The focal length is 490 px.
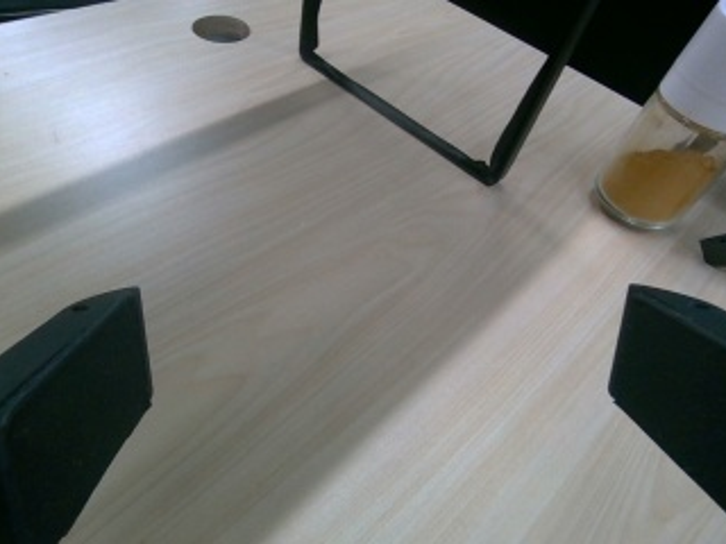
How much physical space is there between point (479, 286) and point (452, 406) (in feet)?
0.248

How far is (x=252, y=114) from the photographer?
0.330 metres

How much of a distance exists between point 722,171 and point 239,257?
0.915 feet

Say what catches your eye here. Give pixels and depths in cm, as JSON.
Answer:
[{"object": "spice jar", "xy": [697, 125], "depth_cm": 27.7}]

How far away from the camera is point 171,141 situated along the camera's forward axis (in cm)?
29.8

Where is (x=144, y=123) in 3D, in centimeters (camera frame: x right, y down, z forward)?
(-13.9, -9.4, 30.2)

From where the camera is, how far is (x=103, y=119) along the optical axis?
29.8 centimetres

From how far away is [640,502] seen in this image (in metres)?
0.218

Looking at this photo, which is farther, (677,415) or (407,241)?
(407,241)

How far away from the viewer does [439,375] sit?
23.6 centimetres

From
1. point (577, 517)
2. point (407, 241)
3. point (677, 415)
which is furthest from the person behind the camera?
point (407, 241)

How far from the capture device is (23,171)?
259 millimetres

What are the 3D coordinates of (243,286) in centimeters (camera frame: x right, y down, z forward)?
(-6.0, 0.7, 24.3)

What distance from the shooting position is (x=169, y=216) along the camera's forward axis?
0.261 metres

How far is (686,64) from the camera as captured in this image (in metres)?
0.272

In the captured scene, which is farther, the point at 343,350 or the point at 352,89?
the point at 352,89

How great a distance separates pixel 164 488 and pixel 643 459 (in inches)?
8.19

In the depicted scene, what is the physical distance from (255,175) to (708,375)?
257mm
